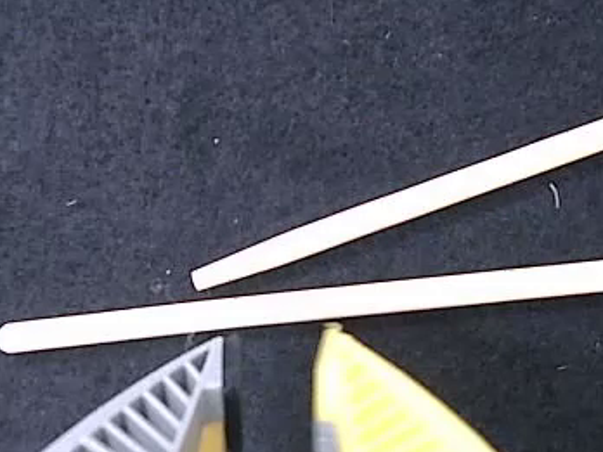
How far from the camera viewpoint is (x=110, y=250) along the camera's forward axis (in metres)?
0.154

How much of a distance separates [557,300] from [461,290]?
17 millimetres

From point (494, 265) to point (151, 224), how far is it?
0.066 metres

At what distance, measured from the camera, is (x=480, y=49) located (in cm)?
15.8

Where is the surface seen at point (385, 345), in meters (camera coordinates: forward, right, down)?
(0.146, 0.015, 0.022)

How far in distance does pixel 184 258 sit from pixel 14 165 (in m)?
0.041

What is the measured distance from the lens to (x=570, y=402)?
0.141 m

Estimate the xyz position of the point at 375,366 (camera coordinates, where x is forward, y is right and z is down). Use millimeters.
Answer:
(122, 11, 22)

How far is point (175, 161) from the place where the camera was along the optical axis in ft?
0.516

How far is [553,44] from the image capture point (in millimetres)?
157

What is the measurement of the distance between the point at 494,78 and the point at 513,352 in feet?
0.174

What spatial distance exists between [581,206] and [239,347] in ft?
0.226

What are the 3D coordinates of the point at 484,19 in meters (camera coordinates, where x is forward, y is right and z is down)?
(0.159, 0.036, -0.041)

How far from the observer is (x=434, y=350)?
0.145 m

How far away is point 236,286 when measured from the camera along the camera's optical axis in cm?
15.0

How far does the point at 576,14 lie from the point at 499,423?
0.080m

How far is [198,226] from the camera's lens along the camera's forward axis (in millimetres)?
154

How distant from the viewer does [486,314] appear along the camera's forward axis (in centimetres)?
14.6
